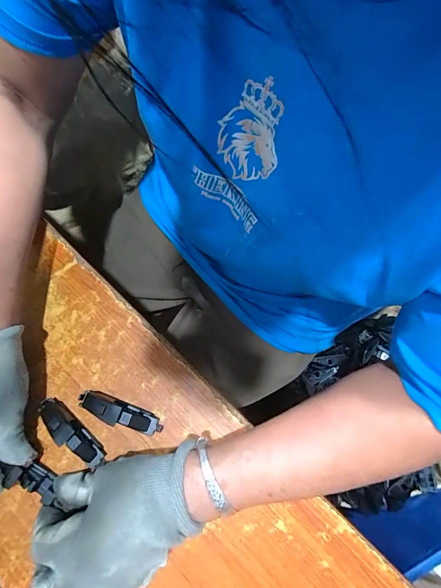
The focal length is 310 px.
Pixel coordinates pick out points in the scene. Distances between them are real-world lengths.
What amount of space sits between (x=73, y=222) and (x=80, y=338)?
1.112 ft

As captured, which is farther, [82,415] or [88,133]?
[88,133]

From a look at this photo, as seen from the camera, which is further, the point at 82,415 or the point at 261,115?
the point at 82,415

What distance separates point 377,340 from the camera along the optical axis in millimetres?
731

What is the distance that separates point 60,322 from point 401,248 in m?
0.313

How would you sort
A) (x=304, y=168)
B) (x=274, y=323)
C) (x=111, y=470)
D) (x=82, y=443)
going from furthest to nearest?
(x=274, y=323) → (x=82, y=443) → (x=111, y=470) → (x=304, y=168)

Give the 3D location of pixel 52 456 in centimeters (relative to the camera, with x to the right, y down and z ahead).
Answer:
(-15.8, 15.3, 29.3)

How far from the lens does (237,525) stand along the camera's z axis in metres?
0.277

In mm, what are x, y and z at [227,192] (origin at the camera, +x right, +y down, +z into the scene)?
(7, -95, 291)

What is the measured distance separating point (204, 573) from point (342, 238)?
300 millimetres

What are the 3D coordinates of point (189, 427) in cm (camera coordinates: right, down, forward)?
(-2.9, 12.7, 29.8)

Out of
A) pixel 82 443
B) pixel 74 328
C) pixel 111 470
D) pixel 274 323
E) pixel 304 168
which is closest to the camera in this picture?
pixel 304 168

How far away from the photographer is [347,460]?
0.748 ft

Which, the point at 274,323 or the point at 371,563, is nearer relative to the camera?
the point at 371,563

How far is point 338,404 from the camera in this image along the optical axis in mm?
249

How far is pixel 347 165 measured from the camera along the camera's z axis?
19.6 cm

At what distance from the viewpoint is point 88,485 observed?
0.257 m

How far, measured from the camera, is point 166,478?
0.775 feet

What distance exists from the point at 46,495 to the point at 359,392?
27.9 cm

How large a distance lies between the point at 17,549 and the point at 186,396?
19.4cm

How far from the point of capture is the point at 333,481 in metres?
0.232

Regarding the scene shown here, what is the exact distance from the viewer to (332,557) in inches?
10.57

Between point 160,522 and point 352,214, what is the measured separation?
257mm
